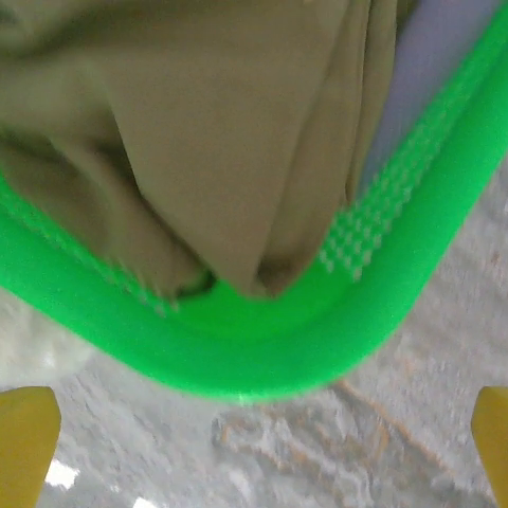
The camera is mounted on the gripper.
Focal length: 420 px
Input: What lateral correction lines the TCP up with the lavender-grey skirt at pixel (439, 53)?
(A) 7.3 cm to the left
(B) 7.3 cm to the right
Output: (B) 7.3 cm to the right
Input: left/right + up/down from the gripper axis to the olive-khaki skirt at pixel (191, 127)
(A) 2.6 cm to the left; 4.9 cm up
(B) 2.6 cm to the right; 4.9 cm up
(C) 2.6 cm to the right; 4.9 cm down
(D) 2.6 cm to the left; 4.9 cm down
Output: (A) 2.6 cm to the left; 4.9 cm up
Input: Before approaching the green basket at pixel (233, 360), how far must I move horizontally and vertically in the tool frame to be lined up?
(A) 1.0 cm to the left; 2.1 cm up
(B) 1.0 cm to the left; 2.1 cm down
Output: (B) 1.0 cm to the left; 2.1 cm down
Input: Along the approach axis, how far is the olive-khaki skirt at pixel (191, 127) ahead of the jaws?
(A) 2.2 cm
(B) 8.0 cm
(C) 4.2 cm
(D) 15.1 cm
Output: (B) 8.0 cm
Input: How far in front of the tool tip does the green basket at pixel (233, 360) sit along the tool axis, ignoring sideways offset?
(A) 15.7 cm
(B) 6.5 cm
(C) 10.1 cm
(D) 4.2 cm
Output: (D) 4.2 cm
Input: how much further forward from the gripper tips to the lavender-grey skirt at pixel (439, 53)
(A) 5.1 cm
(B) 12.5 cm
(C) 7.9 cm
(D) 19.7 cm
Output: (B) 12.5 cm
